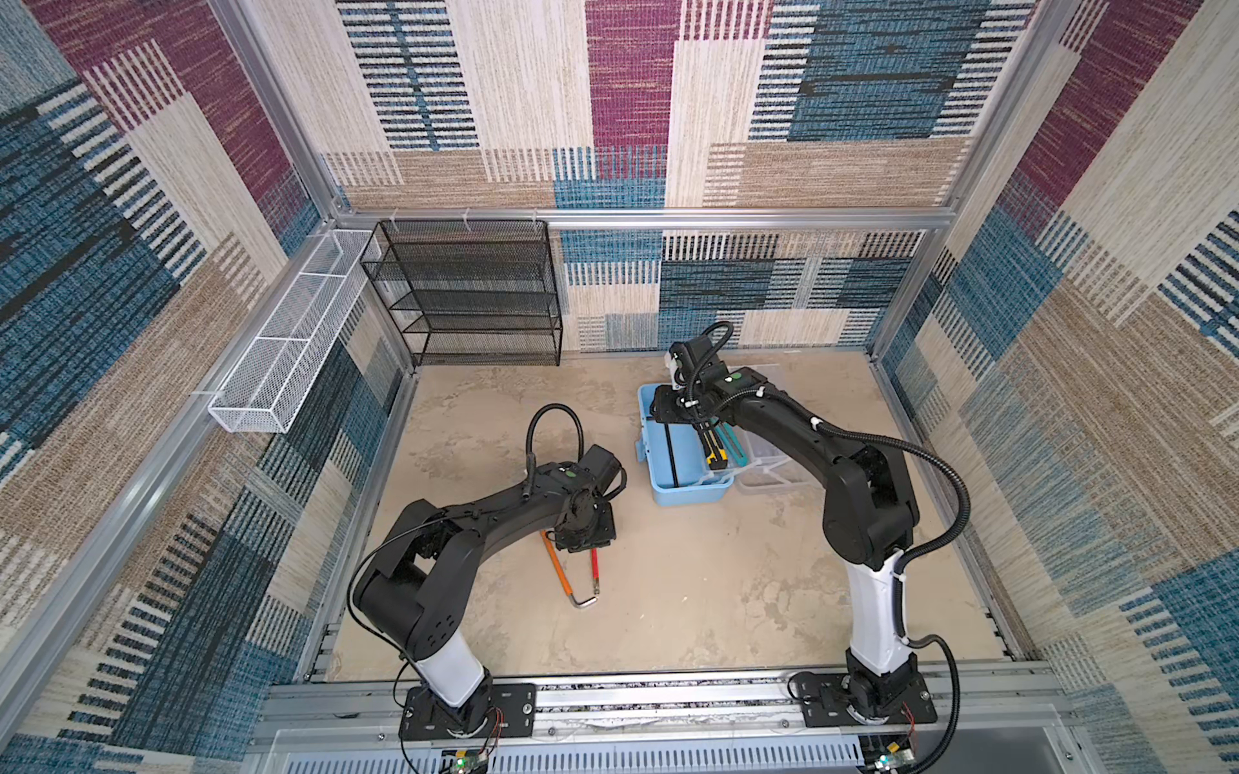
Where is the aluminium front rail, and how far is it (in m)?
(699, 725), 0.738 m
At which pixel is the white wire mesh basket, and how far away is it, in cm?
(333, 278), 89.9 cm
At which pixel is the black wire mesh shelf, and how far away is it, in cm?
(453, 292), 112.5 cm
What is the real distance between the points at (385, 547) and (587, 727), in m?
0.463
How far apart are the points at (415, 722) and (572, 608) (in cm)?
27.9
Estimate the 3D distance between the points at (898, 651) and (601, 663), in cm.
43.5
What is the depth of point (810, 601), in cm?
85.3
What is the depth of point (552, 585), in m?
0.872
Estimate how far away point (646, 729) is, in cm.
73.9
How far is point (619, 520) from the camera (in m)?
0.952
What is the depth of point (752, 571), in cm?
89.1
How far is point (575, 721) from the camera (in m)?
0.744
